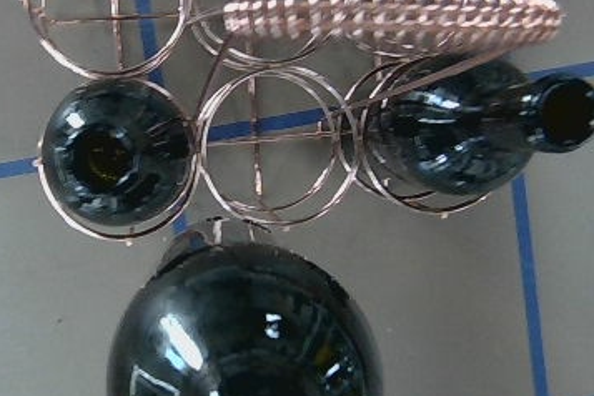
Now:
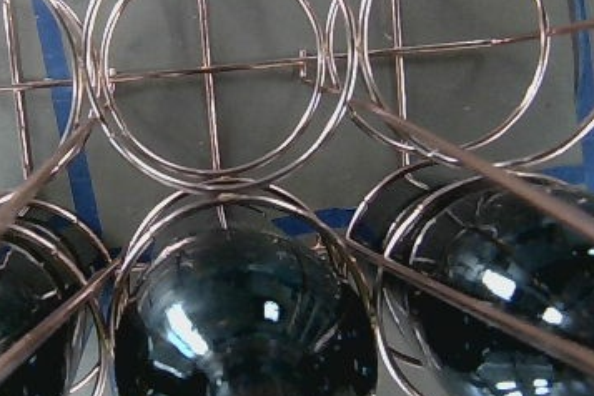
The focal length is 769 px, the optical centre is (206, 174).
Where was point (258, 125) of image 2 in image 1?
[280, 48]
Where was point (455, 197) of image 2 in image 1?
[411, 66]
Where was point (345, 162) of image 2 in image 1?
[339, 74]
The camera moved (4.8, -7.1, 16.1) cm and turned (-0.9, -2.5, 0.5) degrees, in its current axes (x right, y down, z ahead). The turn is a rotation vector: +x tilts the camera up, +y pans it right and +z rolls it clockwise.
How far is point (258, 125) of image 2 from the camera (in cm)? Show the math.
Match in image 1: (280, 48)
Lens distortion: small
With the camera's turn undone = (280, 48) rotated by (0.9, 2.5, -0.5) degrees = (313, 34)
Parallax in y = 34 - 125 = -91 px
Pixels from centre = 34 - 174 = -140 px
Depth = (focal length * move down - pixels from centre * move ahead) / parallax = (769 * (-7.1) - (-140) * 16.1) / (-91) = (-5459.9 - (-2254)) / (-91) = -3205.9 / (-91) = 35.2 cm
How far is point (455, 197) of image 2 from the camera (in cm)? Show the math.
Match in image 1: (411, 66)
Lens distortion: small
With the camera's turn undone = (411, 66) rotated by (0.9, 2.5, -0.5) degrees = (447, 50)
Parallax in y = 50 - 197 = -147 px
Pixels from centre = 50 - 174 = -124 px
Depth = (focal length * move down - pixels from centre * move ahead) / parallax = (769 * (-7.1) - (-124) * 16.1) / (-147) = (-5459.9 - (-1996.4)) / (-147) = -3463.5 / (-147) = 23.6 cm
